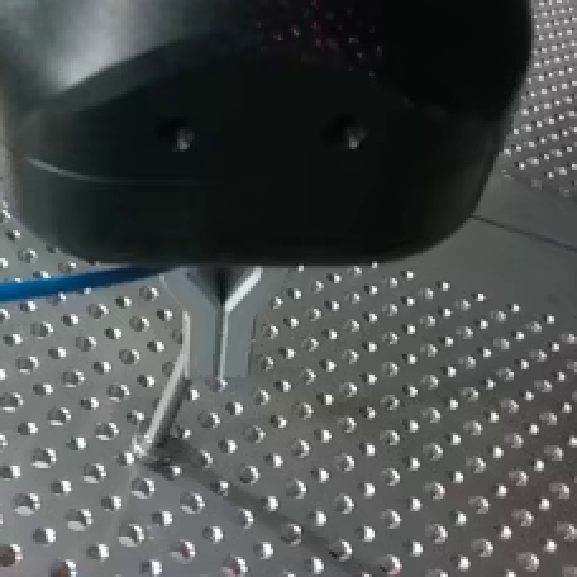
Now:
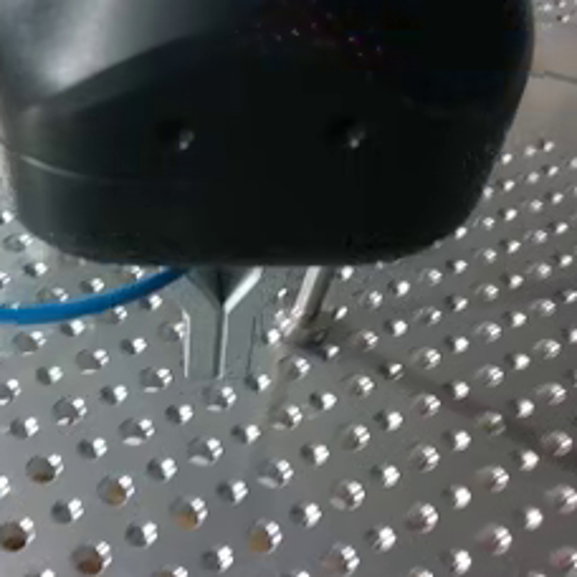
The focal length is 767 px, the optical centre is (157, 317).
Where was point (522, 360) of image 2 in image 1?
[327, 473]
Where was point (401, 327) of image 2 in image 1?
[234, 446]
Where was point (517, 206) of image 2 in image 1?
[340, 326]
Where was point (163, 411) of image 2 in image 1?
[34, 533]
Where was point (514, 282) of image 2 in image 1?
[329, 400]
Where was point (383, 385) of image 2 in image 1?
[215, 501]
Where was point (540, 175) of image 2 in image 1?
[362, 295]
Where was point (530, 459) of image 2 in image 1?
[322, 563]
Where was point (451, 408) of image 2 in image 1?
[267, 520]
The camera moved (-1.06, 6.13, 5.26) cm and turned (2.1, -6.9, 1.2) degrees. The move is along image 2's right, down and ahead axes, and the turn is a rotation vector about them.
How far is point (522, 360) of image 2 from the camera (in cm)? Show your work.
Match in image 1: (327, 473)
Lens distortion: small
Without the rotation = (327, 473) rotated by (-2.1, 6.9, -1.2) degrees = (433, 504)
Parallax in y = 504 - 360 = 144 px
Pixels from centre = 504 - 317 = 187 px
Depth = (focal length * move down - pixels from centre * move ahead) / parallax = (767 * 6.13 - 187 * 5.26) / 144 = (4701.71 - 983.62) / 144 = 3718.09 / 144 = 25.8 cm
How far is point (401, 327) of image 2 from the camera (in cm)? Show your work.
Match in image 1: (234, 446)
Lens distortion: small
Without the rotation = (234, 446) rotated by (-2.1, 6.9, -1.2) degrees = (333, 475)
Parallax in y = 475 - 327 = 148 px
Pixels from centre = 475 - 317 = 158 px
Depth = (focal length * move down - pixels from centre * move ahead) / parallax = (767 * 6.13 - 158 * 5.26) / 148 = (4701.71 - 831.08) / 148 = 3870.63 / 148 = 26.2 cm
